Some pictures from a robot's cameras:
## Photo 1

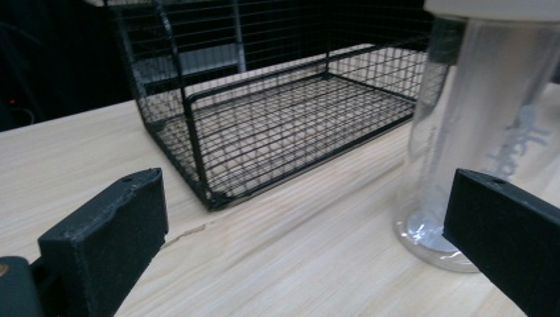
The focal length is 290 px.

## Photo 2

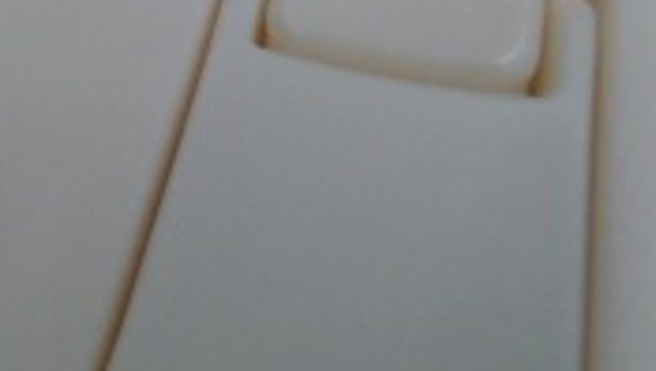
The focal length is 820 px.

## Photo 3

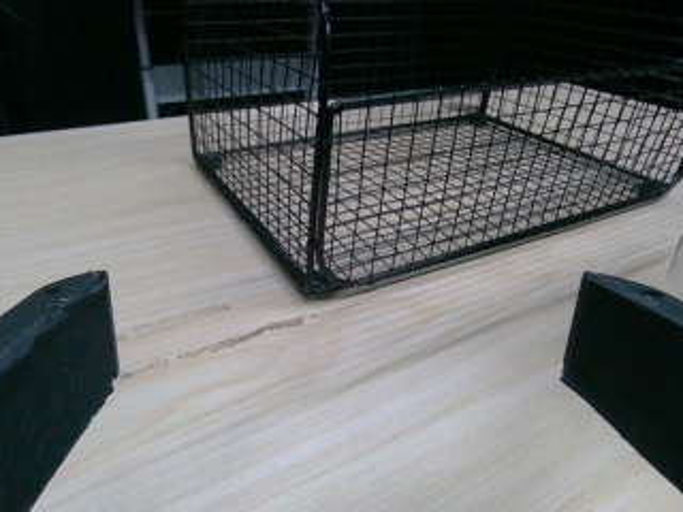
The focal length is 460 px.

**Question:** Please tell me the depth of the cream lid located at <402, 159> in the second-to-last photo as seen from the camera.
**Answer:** 2.4 inches

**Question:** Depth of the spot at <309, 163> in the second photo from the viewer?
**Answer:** 2.4 inches

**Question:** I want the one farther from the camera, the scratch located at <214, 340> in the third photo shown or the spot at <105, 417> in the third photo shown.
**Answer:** The scratch located at <214, 340> in the third photo shown

